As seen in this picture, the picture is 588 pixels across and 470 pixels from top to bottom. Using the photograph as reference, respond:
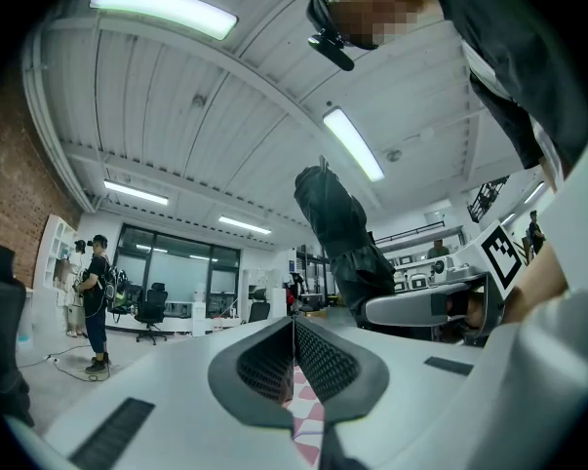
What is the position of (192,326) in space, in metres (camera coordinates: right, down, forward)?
(-2.467, 2.188, 2.793)

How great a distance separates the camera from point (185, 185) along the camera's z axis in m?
2.109

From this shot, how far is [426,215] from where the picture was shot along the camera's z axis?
17.243 feet

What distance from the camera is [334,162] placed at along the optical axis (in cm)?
209.0

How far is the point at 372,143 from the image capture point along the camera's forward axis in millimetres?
1722

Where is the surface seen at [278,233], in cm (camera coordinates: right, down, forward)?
(-48.9, -4.7, 459.8)

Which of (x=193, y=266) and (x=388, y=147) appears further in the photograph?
(x=193, y=266)

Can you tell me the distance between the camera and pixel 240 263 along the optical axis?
4.625m

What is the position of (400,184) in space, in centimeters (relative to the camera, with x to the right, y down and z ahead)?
(204.6, -99.2, 244.0)

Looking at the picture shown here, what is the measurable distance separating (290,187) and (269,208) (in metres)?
0.799

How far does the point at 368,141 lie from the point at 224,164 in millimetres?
2068

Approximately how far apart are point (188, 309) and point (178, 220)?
2.448 m

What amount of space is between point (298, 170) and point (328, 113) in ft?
3.776

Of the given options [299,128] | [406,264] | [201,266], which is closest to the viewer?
[299,128]

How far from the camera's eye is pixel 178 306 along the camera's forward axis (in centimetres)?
307.8

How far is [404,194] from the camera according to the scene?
8.882 feet

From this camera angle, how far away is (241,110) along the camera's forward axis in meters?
1.322

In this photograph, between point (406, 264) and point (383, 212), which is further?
point (383, 212)

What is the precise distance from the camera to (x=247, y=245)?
492.3 cm

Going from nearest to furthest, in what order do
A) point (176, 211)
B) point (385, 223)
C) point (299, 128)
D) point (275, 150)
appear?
point (299, 128) < point (275, 150) < point (176, 211) < point (385, 223)

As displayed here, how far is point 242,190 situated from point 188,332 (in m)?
3.704

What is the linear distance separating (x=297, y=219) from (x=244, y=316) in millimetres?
3171

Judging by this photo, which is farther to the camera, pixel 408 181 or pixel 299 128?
pixel 408 181
